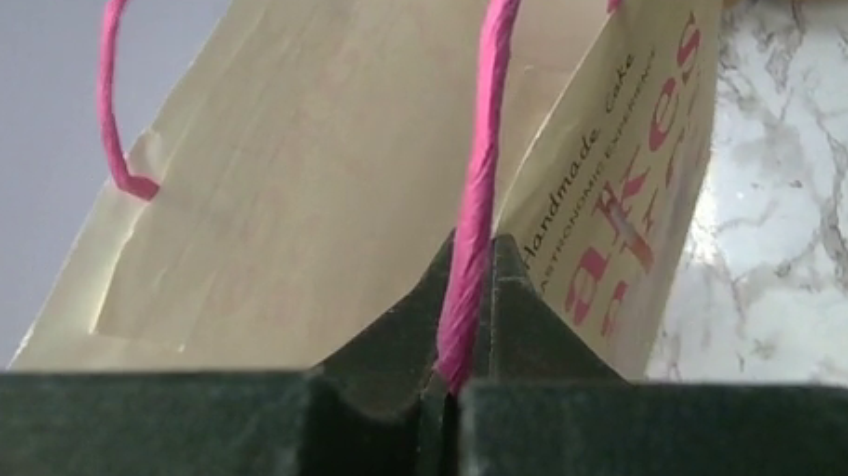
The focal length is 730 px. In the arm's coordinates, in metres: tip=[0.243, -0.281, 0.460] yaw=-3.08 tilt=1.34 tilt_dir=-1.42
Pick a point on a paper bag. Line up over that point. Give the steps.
Paper bag: at (305, 151)
Going straight down, the gripper lands at: (737, 431)
Offset right in the image ≈ -0.087 m
Offset up in the image ≈ 0.060 m
Image right, in the arm's axes = (cos(yaw), sin(yaw)) = (cos(-3.08), sin(-3.08)) = (-0.998, -0.062)
Image up, in the arm's axes = (-sin(yaw), cos(yaw)) = (0.062, -0.998)
Move = offset right × image right + offset up × image up = -0.087 × (-0.998, -0.062) + 0.060 × (0.062, -0.998) = (0.091, -0.054) m
Goal = tip + move = (0.243, -0.281) + (0.091, -0.054) = (0.334, -0.335) m
Length of the move = √(0.091² + (-0.054)²) = 0.106 m
Lined up before the move (within 0.02 m)? 0.106 ≥ 0.02, so no
